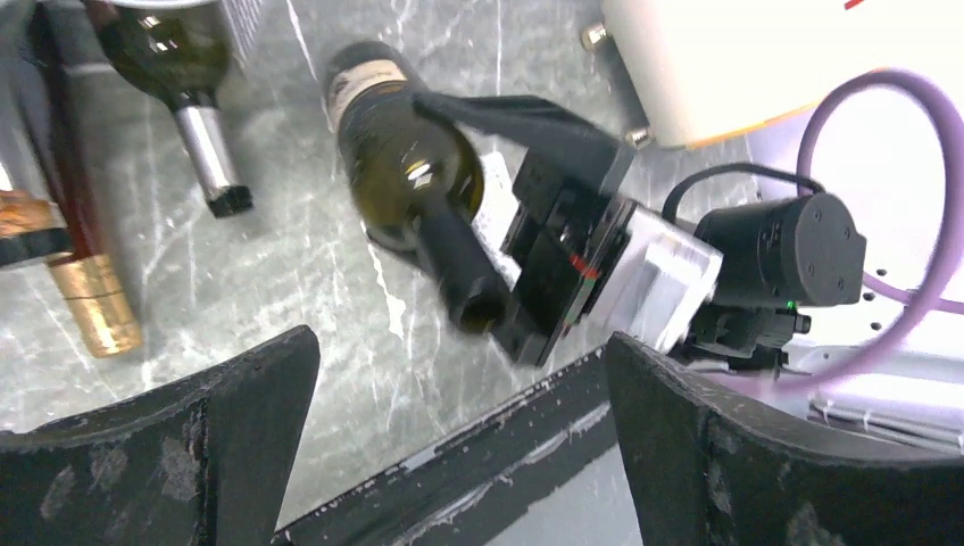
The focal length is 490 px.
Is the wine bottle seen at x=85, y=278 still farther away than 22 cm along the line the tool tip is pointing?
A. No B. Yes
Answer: A.
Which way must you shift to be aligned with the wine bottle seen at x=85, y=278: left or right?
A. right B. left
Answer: B.
